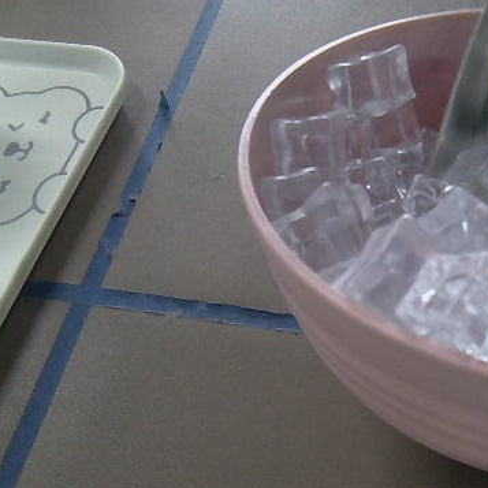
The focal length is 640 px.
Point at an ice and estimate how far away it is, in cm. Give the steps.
Pixel: (372, 85)
Edge pixels: (363, 55), (380, 115)
Apparent size = √((380 - 363)² + (115 - 55)²) = 62 px
Actual size ≈ 2.1 cm
Distance from the camera = focal length × actual size / apparent size = 640 × 2.1 / 62 = 21.7 cm
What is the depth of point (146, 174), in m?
0.33
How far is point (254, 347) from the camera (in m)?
0.28
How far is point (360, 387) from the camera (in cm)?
18.0
